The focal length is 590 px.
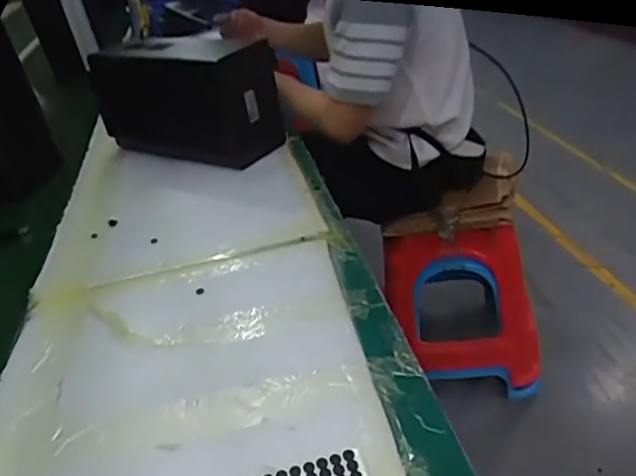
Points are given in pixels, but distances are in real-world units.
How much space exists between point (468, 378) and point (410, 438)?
0.938 metres

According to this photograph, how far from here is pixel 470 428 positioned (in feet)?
4.337

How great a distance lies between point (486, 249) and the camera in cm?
124.0

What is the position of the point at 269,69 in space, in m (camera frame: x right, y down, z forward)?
(-0.086, -0.299, 1.050)

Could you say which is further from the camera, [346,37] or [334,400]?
[346,37]

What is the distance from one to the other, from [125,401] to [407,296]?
982 mm

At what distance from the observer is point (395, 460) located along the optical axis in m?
0.483

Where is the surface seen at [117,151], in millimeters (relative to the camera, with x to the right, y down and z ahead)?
(-411, -178, 1213)

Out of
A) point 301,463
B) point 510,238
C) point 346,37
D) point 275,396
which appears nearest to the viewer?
point 301,463

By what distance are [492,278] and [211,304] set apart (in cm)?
78.7

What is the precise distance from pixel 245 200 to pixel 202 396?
1.201ft

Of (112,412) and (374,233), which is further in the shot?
(374,233)

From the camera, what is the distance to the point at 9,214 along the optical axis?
1.013 metres

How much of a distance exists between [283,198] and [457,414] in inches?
29.17

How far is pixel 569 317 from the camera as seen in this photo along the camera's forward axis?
4.801 ft

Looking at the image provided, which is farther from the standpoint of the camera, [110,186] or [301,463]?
[110,186]

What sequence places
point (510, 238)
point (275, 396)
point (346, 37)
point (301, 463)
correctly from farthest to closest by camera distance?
point (510, 238), point (346, 37), point (275, 396), point (301, 463)

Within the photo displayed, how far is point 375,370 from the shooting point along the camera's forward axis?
574 mm

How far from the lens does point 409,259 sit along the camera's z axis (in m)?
1.337

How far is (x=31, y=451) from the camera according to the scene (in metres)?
0.536

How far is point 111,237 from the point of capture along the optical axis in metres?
0.889

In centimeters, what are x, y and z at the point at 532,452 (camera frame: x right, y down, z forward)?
(47.0, 47.2, 129.6)

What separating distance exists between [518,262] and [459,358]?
0.266 m
